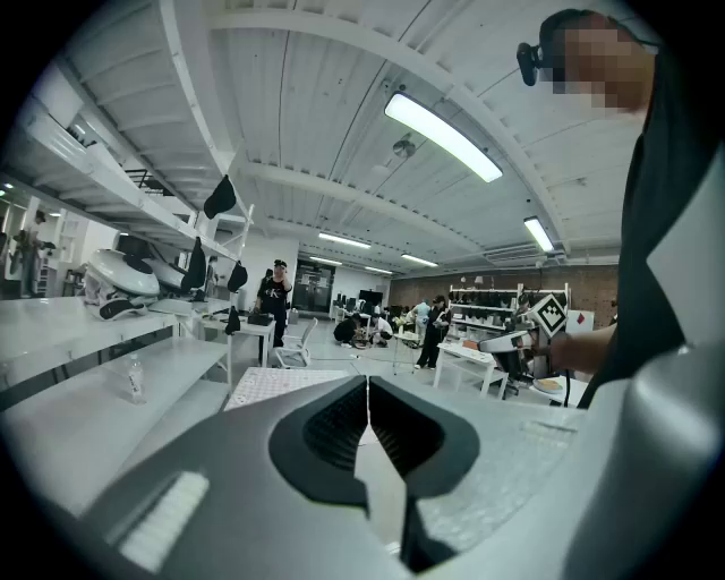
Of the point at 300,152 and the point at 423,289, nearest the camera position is the point at 300,152.
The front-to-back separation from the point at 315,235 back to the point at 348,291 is 0.8 metres.
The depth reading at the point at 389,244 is 4.5 metres.
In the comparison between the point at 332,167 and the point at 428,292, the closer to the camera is the point at 332,167.
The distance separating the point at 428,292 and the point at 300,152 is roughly 4.5 metres.
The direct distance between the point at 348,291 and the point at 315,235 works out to 1.8 metres.
